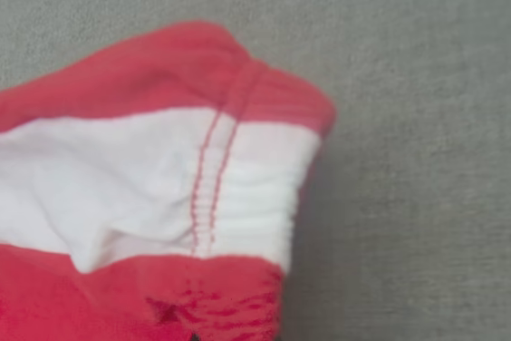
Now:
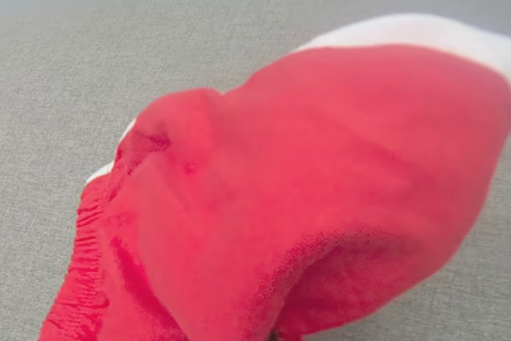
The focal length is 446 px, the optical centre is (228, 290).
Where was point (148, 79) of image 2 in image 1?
out of view
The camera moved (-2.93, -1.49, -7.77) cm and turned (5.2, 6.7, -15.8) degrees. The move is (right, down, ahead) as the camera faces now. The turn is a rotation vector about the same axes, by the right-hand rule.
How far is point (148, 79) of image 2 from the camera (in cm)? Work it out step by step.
In image 1: out of view, so can't triangulate
Depth: about 30.8 cm
